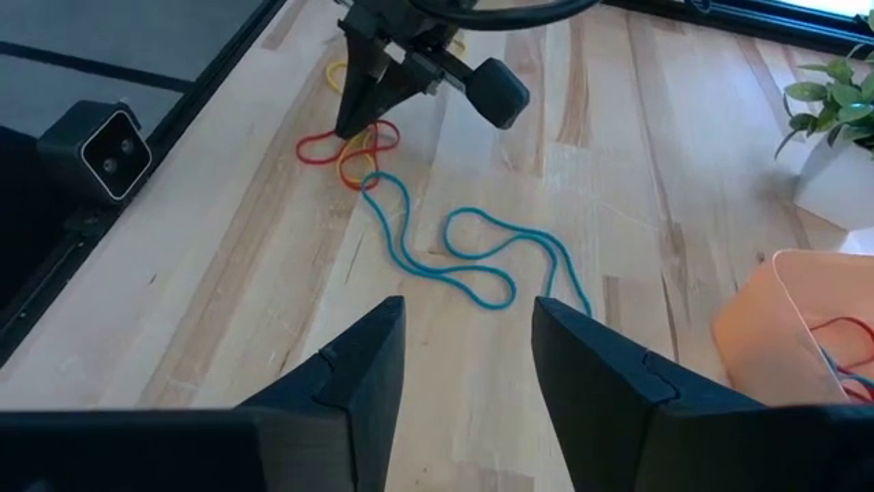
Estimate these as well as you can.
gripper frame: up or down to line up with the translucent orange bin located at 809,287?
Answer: down
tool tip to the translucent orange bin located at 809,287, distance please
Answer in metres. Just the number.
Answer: 0.281
